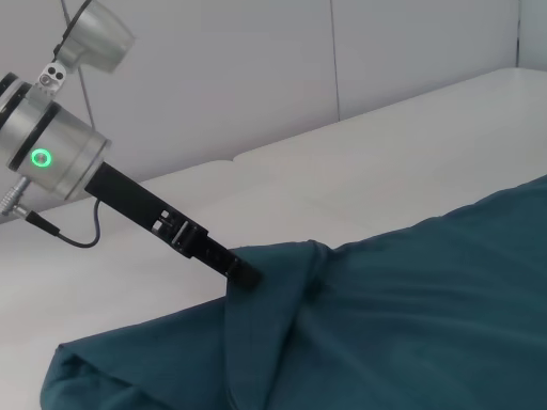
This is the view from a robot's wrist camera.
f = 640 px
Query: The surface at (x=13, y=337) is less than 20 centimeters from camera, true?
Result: no
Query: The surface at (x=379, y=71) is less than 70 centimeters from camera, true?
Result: no
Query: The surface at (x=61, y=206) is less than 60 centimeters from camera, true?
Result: no
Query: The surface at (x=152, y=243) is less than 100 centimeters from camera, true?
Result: yes
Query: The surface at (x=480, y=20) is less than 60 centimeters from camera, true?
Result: no
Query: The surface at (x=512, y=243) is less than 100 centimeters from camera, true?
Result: yes
